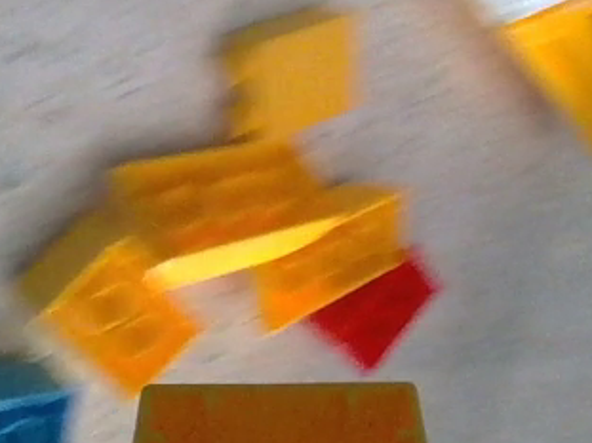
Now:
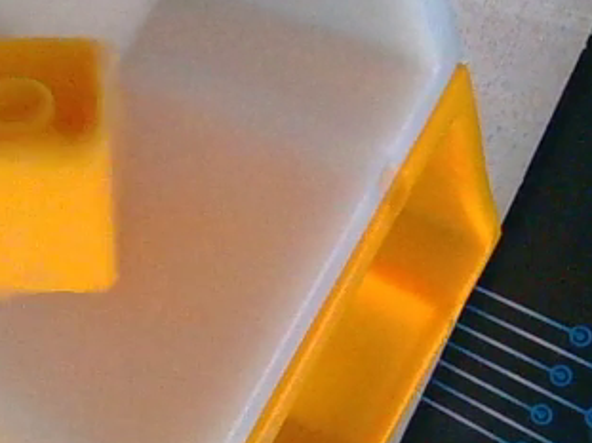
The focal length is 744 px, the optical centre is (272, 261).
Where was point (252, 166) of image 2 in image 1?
out of view
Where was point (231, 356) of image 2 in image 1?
out of view
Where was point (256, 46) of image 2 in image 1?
out of view
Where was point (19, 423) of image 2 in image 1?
out of view
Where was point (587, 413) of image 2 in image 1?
out of view
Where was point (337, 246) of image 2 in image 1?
out of view
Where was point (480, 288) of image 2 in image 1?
out of view
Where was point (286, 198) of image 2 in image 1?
out of view
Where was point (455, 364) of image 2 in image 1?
out of view
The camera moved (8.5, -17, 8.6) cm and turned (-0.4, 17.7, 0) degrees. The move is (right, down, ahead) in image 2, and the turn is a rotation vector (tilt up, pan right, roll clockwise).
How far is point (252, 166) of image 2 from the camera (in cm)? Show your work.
In image 1: out of view, so can't triangulate
Depth by eye ≈ 16.7 cm
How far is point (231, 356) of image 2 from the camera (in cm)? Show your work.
In image 1: out of view, so can't triangulate
Depth by eye ≈ 15.5 cm
